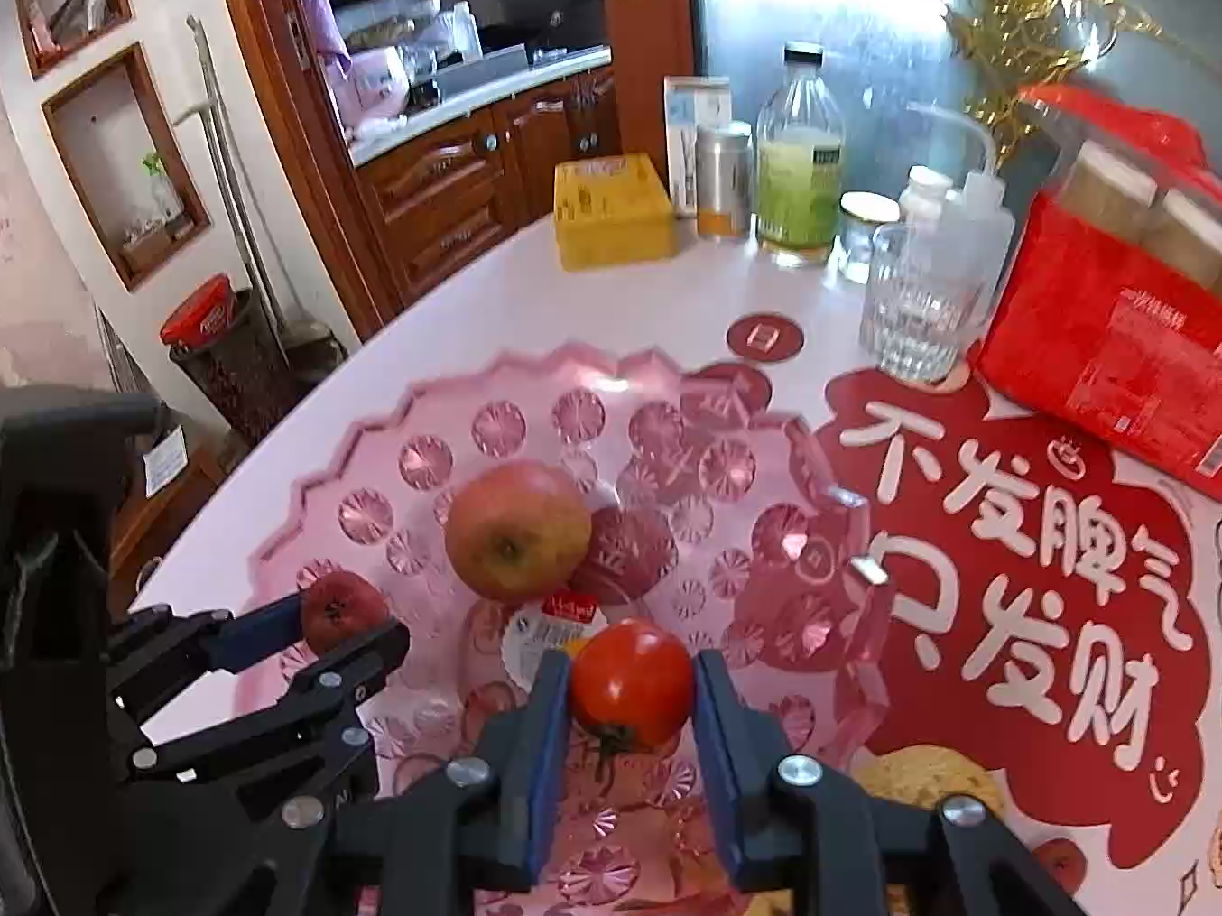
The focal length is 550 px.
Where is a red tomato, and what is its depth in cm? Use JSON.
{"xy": [631, 683], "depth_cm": 10.2}
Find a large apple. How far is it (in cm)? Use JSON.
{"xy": [516, 530], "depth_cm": 22.9}
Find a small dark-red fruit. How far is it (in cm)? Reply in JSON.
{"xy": [340, 611], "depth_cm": 16.9}
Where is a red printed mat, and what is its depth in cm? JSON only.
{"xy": [1035, 552], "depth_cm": 25.7}
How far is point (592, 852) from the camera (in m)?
0.170
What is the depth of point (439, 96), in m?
0.978
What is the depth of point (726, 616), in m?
0.237
